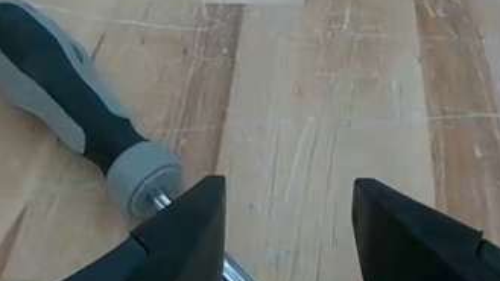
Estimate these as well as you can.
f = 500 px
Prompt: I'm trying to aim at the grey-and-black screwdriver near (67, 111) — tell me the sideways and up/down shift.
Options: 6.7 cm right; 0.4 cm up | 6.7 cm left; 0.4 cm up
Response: 6.7 cm left; 0.4 cm up

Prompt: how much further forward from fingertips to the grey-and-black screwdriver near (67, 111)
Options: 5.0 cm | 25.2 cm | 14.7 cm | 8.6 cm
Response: 5.0 cm

